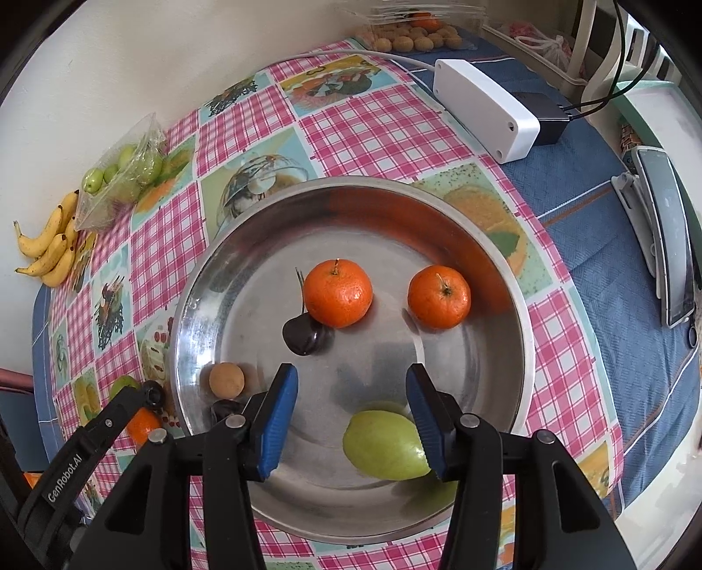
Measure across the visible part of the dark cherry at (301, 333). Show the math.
Real span ≈ 2.8 cm
Opposite edges: (286, 322), (322, 348)
Span in the image = sqrt((322 - 286)^2 + (348 - 322)^2) = 44 px
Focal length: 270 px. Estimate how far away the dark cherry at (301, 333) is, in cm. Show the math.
Distance from the camera = focal length * real span / span in the image = 270 * 2.8 / 44 = 17.2 cm
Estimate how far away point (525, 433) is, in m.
0.137
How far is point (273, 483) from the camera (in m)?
0.154
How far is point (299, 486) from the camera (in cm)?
15.6
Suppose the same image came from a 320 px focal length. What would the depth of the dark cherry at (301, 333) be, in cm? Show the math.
Distance from the camera = focal length * real span / span in the image = 320 * 2.8 / 44 = 20.4 cm
